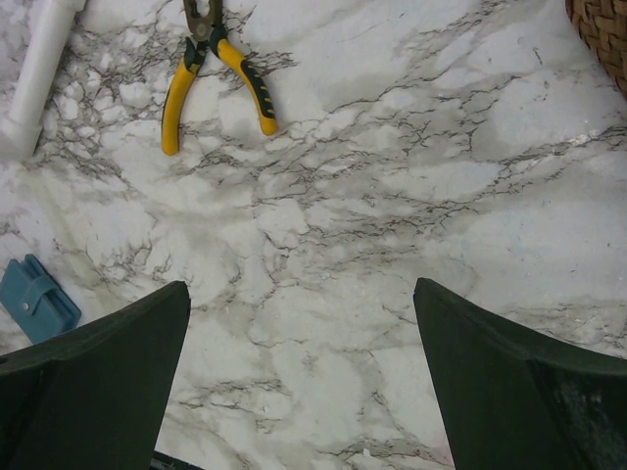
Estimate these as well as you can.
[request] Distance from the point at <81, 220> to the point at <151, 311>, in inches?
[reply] 14.1 in.
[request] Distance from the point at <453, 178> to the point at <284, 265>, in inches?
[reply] 5.7 in.
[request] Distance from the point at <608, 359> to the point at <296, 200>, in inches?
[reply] 9.7 in.
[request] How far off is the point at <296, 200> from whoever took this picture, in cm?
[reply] 30.3 cm.
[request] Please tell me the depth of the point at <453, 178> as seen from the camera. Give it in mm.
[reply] 255 mm.
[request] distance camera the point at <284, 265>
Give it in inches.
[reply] 12.4 in.
